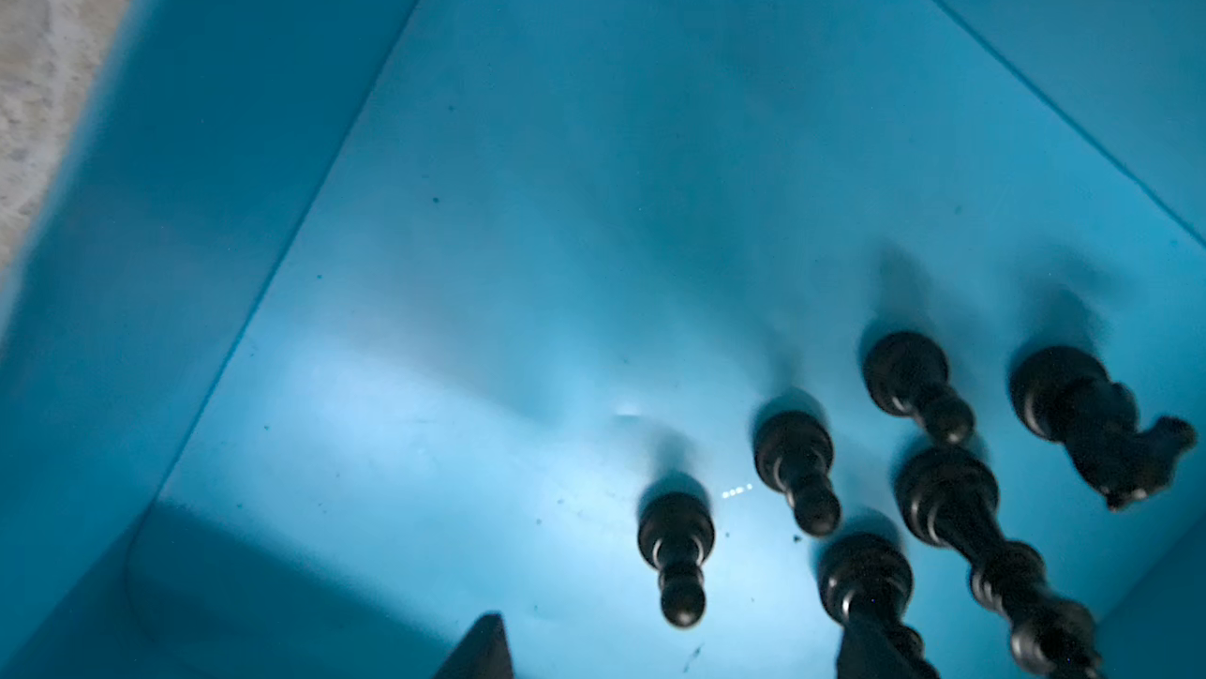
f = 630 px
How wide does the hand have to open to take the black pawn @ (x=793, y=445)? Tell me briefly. I'd put it at 1.3 cm.
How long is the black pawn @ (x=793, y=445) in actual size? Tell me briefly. Looks like 2.2 cm.
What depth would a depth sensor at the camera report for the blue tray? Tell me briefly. The blue tray sits about 10.6 cm away.
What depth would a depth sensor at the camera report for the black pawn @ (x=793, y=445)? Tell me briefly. Estimated at 12.0 cm.
